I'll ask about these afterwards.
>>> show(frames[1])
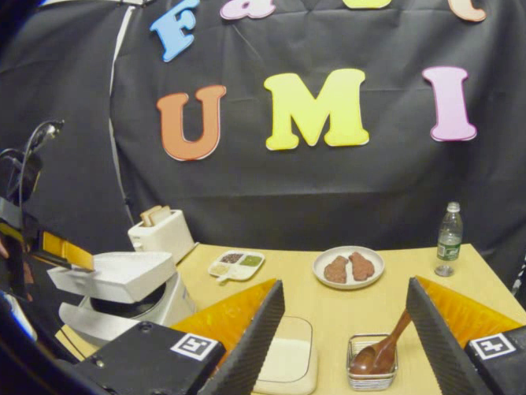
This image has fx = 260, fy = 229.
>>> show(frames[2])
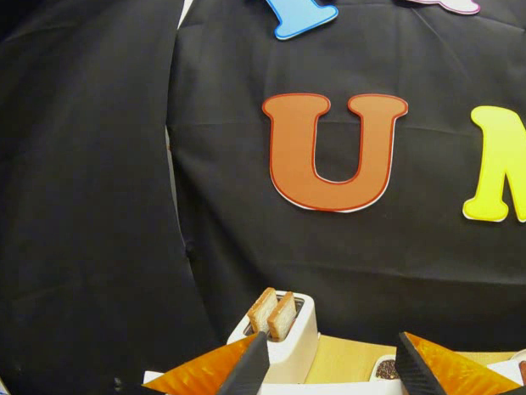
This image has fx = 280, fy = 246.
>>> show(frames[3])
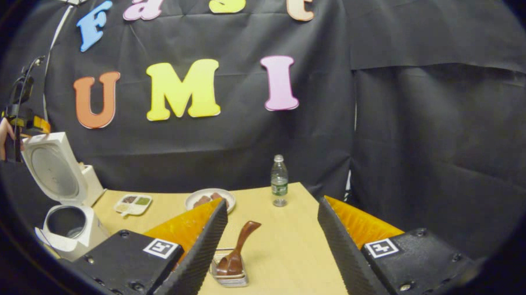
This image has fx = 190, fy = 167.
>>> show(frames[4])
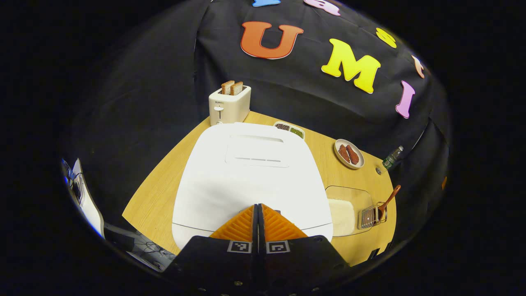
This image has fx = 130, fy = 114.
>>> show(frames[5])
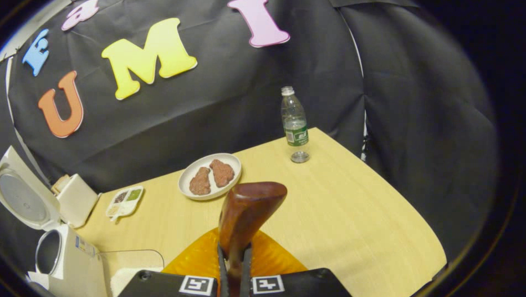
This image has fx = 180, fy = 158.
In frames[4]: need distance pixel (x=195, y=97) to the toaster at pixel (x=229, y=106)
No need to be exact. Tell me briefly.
Roughly 411 mm in a straight line.
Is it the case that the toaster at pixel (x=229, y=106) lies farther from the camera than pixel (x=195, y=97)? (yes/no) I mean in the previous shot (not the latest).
no
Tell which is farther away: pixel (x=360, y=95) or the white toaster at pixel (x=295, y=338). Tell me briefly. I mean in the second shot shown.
Pixel (x=360, y=95) is deeper.
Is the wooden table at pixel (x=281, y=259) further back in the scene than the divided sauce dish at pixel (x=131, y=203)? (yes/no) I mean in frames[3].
no
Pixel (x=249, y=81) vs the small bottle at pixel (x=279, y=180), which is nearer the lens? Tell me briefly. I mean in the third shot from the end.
Looks like the small bottle at pixel (x=279, y=180).
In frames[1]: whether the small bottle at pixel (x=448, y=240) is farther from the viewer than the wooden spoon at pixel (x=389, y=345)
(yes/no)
yes
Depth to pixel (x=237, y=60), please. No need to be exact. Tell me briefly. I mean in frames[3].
The depth is 822 mm.
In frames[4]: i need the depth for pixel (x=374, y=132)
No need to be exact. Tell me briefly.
Approximately 675 mm.
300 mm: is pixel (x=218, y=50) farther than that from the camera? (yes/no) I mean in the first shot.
yes
